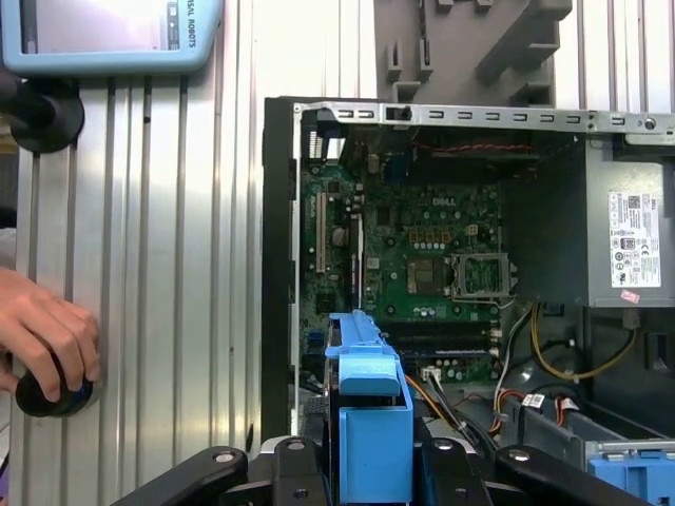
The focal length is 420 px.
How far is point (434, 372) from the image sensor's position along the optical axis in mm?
439

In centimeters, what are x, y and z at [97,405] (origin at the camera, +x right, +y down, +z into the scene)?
(-26.0, 16.2, 45.4)

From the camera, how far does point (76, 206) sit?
463 mm

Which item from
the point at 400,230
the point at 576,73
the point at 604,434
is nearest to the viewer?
the point at 604,434

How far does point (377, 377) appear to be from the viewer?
123 millimetres

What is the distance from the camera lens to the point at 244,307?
1.535 ft

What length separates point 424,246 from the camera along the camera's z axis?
46.0cm

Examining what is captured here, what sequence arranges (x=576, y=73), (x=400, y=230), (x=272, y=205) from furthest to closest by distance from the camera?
1. (x=576, y=73)
2. (x=400, y=230)
3. (x=272, y=205)

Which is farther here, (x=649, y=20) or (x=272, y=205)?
(x=649, y=20)

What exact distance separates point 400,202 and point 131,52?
32.9cm

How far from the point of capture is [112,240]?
0.46 meters

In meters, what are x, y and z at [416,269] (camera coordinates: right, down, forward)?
(0.090, 0.013, 0.463)

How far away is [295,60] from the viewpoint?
48.7cm

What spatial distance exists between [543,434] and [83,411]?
0.47 m

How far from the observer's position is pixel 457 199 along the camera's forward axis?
471mm

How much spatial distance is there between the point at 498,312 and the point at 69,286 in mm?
480

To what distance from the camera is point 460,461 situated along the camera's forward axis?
106 millimetres

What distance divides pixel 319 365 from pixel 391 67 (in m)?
0.34

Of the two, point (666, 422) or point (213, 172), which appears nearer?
point (666, 422)

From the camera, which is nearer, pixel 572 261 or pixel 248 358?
pixel 572 261

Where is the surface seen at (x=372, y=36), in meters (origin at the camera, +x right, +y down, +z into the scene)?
(0.045, -0.263, 0.494)

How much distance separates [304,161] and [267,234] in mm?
180

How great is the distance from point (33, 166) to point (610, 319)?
0.66 meters
